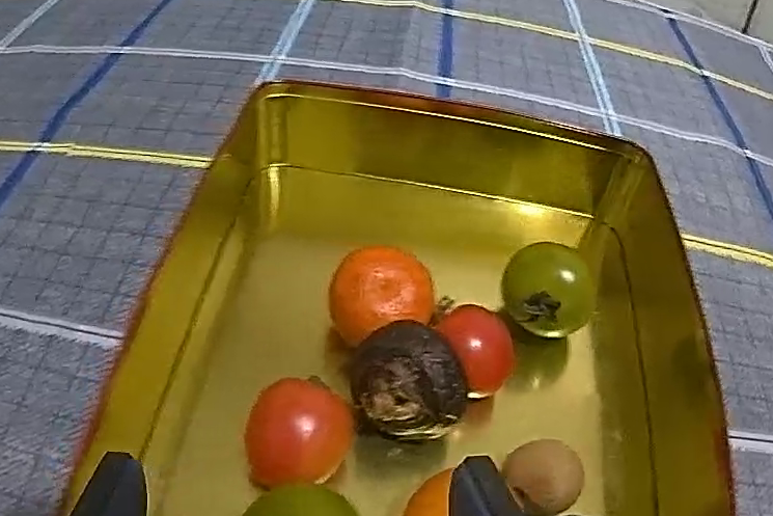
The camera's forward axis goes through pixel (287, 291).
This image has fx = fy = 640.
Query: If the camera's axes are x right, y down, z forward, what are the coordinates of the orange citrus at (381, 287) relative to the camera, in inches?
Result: (1.2, -0.2, 8.4)
